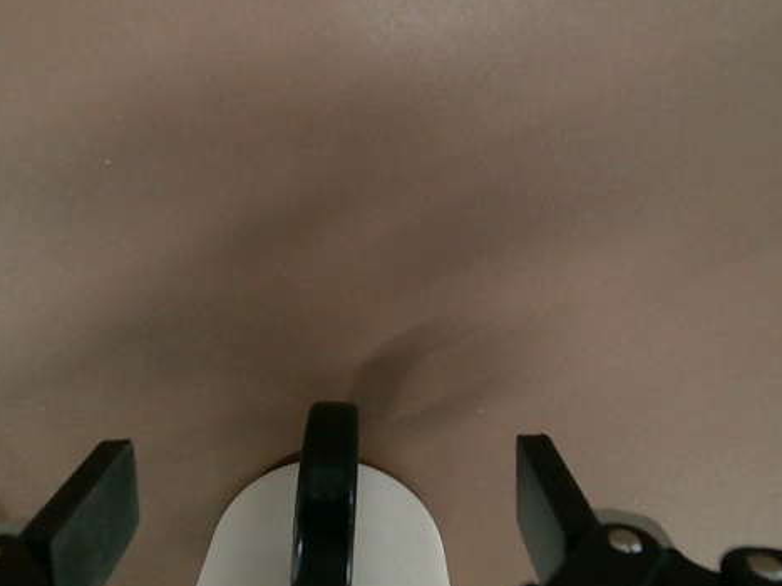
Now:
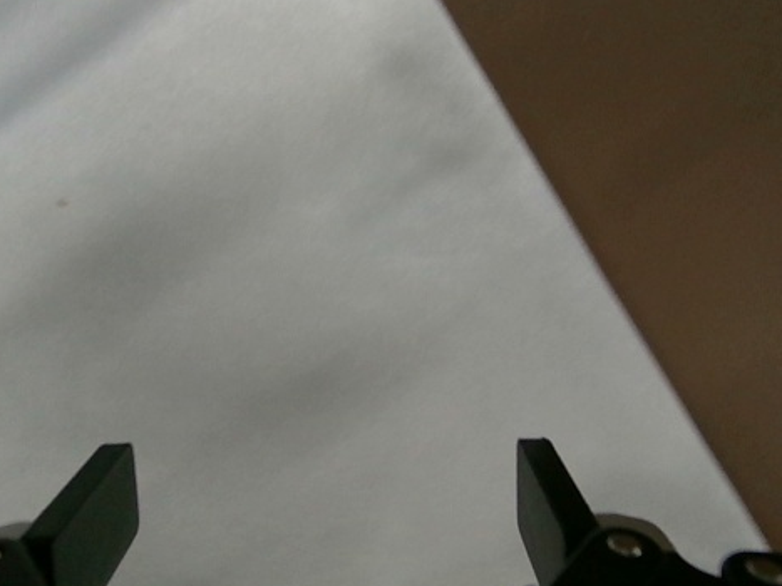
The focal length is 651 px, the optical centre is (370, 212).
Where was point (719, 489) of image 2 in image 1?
out of view
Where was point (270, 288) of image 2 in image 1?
out of view
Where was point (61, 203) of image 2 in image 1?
out of view
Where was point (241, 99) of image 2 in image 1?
out of view
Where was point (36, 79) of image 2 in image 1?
out of view
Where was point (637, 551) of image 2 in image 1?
on the gripper
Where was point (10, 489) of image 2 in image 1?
out of view
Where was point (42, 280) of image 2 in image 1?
out of view
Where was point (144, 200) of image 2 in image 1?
out of view
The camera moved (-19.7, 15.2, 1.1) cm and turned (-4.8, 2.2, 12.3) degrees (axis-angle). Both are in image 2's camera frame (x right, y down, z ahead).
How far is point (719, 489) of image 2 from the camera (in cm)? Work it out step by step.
Match in image 1: out of view, so can't triangulate
Depth by eye ~ 29.3 cm
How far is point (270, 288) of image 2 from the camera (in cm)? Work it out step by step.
Match in image 1: out of view, so can't triangulate
Depth by eye ~ 24.5 cm
